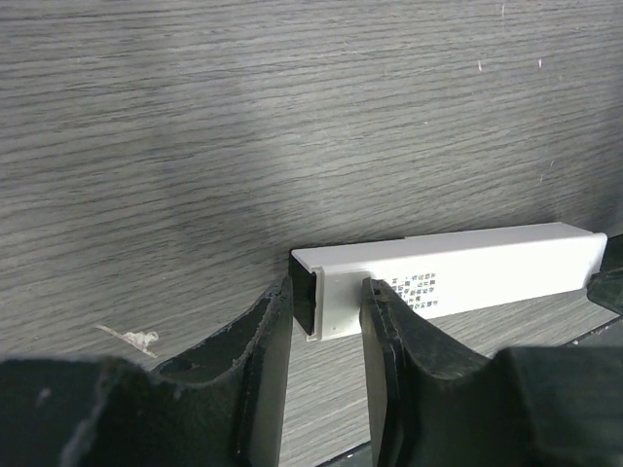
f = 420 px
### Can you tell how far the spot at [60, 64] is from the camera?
Its depth is about 117 mm.

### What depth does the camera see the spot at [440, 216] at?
Maybe 184 mm.

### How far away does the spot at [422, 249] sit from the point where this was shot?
Roughly 162 mm.

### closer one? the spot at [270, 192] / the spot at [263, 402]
The spot at [263, 402] is in front.

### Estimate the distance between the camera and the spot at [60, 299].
Estimated at 137 mm.

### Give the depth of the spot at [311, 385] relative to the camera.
Somewhere near 188 mm.

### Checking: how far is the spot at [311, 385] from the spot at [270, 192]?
Roughly 92 mm.

